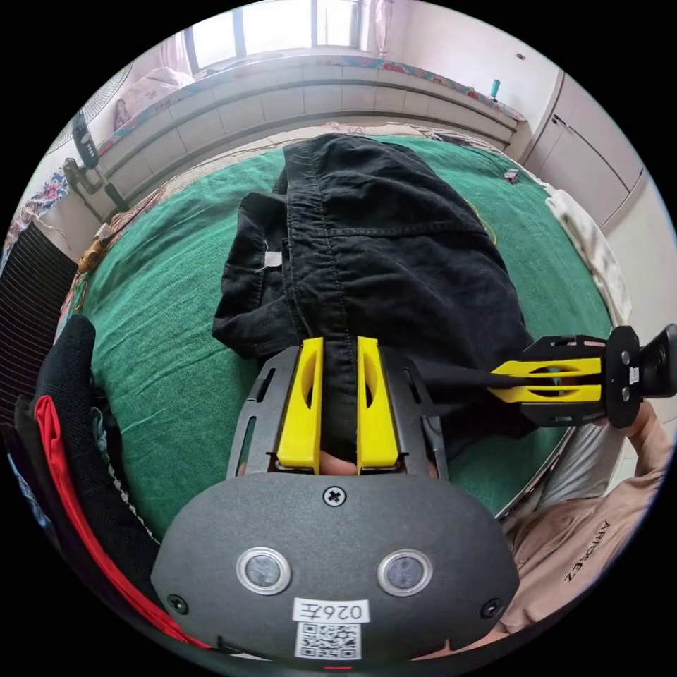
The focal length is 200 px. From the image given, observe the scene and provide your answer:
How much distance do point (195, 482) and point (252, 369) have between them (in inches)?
6.03

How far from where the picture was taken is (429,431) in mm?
71

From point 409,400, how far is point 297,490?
0.058m

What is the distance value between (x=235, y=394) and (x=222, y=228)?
258 mm

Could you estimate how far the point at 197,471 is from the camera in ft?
0.520

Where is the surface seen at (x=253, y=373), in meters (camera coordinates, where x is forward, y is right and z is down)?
(0.186, -0.088, 0.028)

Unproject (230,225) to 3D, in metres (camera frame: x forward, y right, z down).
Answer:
(0.252, -0.175, -0.189)

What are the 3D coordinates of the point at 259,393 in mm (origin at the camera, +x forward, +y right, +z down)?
(85, -38, 22)

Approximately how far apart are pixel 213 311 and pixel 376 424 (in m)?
0.224

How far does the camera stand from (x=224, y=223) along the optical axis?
25.6 cm

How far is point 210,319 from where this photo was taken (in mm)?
203

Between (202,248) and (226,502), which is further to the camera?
(202,248)

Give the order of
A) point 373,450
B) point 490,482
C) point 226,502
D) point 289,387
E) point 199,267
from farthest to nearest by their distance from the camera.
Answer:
point 199,267 → point 490,482 → point 289,387 → point 373,450 → point 226,502

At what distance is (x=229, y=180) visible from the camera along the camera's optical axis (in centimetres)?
27.5

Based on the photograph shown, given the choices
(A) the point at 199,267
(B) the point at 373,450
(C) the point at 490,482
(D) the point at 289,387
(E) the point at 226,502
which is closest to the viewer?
(E) the point at 226,502

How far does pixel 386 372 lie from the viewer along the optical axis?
0.317 ft

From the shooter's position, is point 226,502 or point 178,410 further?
point 178,410

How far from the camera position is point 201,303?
0.687 feet

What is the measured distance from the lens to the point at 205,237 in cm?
24.8

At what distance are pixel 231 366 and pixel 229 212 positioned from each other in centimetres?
27.1

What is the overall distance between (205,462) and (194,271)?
246mm

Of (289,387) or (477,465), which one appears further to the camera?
(477,465)

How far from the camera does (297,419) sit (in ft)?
0.248
